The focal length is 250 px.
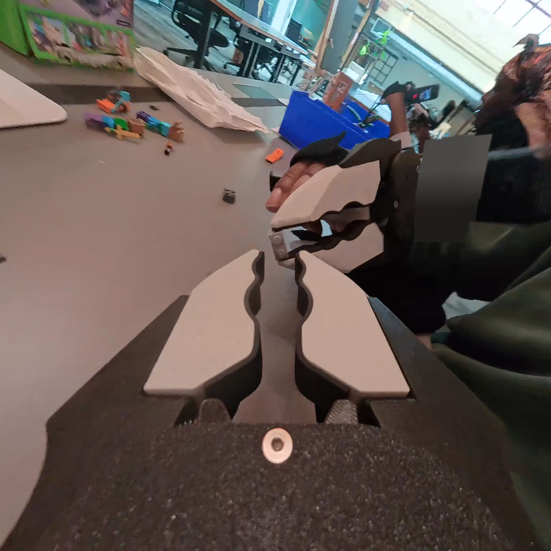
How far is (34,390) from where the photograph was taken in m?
0.14

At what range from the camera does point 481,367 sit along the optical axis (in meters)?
0.23

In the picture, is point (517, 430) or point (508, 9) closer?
point (517, 430)

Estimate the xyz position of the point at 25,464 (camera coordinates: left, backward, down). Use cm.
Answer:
(11.7, -12.3, 8.8)

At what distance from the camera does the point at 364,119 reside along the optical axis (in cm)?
104.7

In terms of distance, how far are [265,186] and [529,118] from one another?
95.7cm

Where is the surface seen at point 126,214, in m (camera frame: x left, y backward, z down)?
(0.144, -0.247, -0.060)

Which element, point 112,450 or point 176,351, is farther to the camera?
point 176,351

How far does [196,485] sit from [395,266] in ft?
1.29

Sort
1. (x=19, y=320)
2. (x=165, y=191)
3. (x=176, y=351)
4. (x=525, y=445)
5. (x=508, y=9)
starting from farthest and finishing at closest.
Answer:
(x=508, y=9)
(x=165, y=191)
(x=525, y=445)
(x=19, y=320)
(x=176, y=351)

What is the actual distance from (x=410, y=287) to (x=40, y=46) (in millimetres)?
606

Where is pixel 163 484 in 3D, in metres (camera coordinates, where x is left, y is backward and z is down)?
(0.019, -0.045, 0.036)

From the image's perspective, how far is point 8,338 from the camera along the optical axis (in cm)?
14.9

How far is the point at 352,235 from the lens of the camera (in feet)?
0.56

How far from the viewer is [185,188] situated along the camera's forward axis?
1.040 feet

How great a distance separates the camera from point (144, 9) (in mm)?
4080

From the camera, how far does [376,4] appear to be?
13.436ft

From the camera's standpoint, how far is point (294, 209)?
0.460 feet

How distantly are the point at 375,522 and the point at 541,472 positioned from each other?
0.22 metres

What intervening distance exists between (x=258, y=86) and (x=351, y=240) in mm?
1117

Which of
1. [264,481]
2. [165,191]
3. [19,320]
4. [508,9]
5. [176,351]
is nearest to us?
[264,481]

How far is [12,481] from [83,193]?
0.720ft
